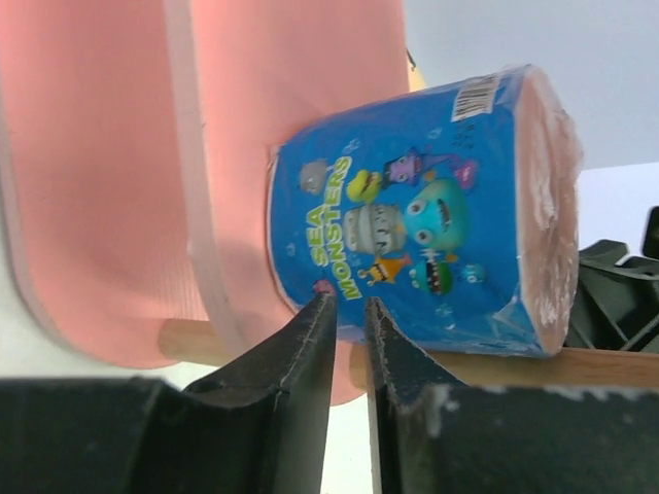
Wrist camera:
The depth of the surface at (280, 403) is 6 centimetres.
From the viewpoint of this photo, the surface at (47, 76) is 28 centimetres away.
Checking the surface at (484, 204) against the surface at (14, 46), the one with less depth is the surface at (484, 204).
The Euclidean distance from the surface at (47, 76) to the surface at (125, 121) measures 5 centimetres.
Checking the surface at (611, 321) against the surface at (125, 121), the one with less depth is the surface at (611, 321).
